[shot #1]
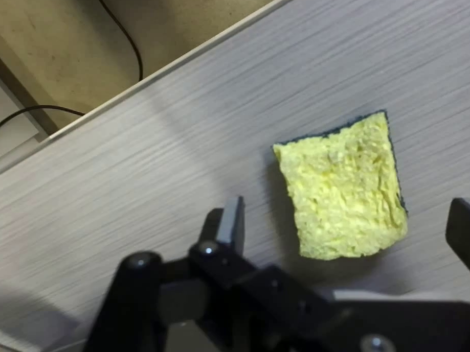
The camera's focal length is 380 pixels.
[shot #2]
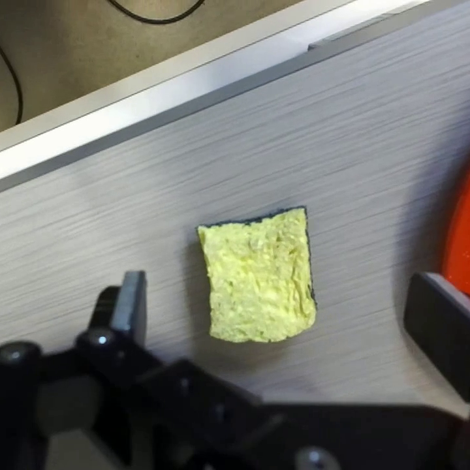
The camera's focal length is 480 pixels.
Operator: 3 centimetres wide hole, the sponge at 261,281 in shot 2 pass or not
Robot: No.
